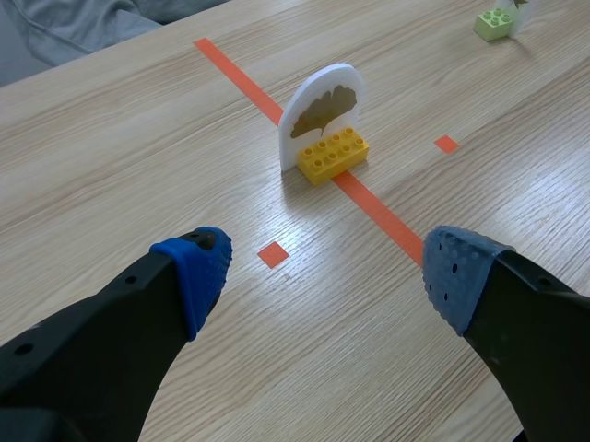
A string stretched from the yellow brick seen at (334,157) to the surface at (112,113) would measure 0.252 m.
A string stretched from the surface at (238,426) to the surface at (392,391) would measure 0.108 m.
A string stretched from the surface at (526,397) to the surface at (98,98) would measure 0.466 m.
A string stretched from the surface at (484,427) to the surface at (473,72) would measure 0.364 m.
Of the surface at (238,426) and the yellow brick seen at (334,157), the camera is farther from the yellow brick seen at (334,157).
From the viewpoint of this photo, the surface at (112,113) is 0.395 m away.
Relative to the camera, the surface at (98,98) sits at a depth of 0.407 m.
